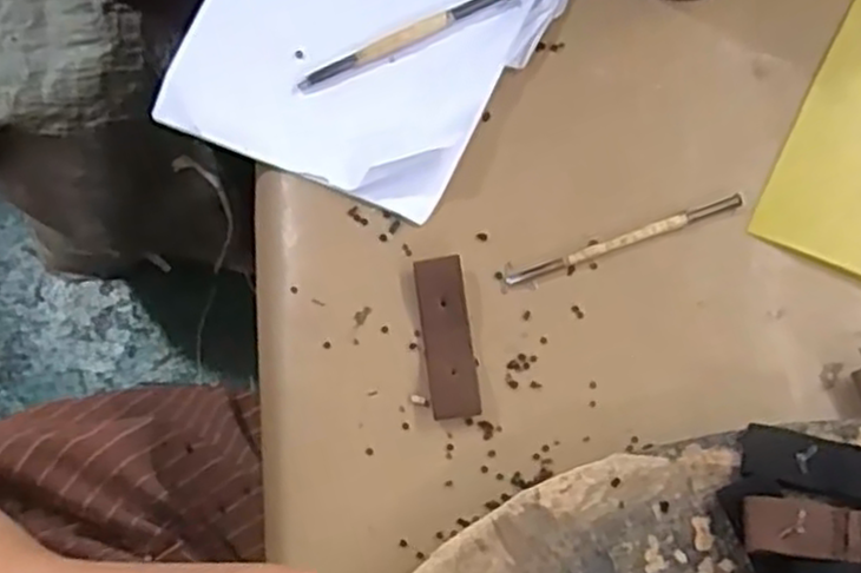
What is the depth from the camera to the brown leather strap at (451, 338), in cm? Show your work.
Edges: (436, 257), (457, 421)
Physical span across the view ≈ 6.4 cm
Span in the image = √((457 − 436)² + (421 − 257)²) = 165 px
Focal length ≈ 860 px
Distance = focal length × physical span / span in the image = 860 × 6.4 / 165 = 33.4 cm
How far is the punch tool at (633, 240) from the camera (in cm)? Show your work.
Edges: (503, 285), (743, 200)
Physical span across the view ≈ 10.1 cm
Span in the image = √((743 − 503)² + (285 − 200)²) = 255 px
Distance = focal length × physical span / span in the image = 860 × 10.1 / 255 = 34.1 cm
